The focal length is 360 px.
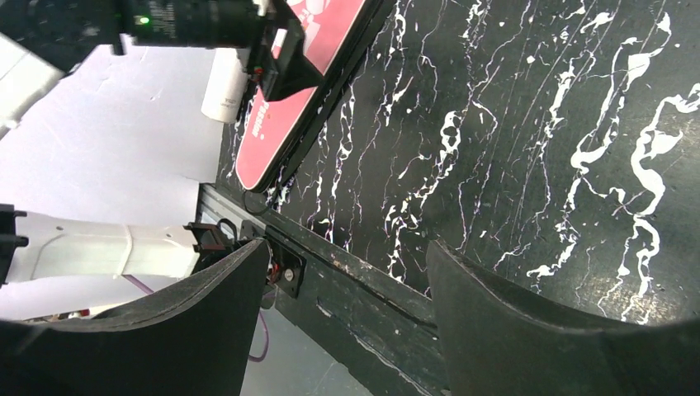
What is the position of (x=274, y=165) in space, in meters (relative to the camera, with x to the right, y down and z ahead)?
(-0.127, -0.061, 0.596)

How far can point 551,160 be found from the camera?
1.006 ft

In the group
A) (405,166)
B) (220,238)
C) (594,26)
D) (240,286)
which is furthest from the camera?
(220,238)

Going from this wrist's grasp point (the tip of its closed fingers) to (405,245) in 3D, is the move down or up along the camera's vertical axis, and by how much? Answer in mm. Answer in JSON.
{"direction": "down", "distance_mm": 31}

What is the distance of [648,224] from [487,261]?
129mm

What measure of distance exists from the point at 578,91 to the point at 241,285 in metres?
0.309

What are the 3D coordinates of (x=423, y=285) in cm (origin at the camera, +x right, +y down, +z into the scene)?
(8.2, 9.3, 39.8)

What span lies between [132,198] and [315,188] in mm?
450

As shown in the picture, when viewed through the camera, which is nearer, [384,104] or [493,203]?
[493,203]

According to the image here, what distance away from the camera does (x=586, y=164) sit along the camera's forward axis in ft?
0.943

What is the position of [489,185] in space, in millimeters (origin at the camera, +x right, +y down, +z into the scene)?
(135, -16, 345)

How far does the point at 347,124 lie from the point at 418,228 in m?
0.178

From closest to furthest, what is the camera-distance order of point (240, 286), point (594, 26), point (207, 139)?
point (240, 286) → point (594, 26) → point (207, 139)

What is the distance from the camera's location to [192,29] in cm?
32.9

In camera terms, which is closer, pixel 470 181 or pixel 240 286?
pixel 240 286

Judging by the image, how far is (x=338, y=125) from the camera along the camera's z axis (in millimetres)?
500

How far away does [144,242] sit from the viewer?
1.495ft

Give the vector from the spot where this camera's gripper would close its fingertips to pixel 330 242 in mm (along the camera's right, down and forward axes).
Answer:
(-27, 38, 362)

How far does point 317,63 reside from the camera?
0.516 m

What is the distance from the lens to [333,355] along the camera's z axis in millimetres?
505

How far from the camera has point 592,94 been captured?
285 millimetres

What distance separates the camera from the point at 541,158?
0.312 m

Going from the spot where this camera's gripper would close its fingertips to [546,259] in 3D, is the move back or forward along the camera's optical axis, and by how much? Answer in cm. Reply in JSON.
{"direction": "forward", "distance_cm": 16.0}

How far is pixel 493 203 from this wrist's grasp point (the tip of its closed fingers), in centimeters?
23.9

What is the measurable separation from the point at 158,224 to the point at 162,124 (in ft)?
0.732

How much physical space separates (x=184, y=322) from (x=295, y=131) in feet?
1.638
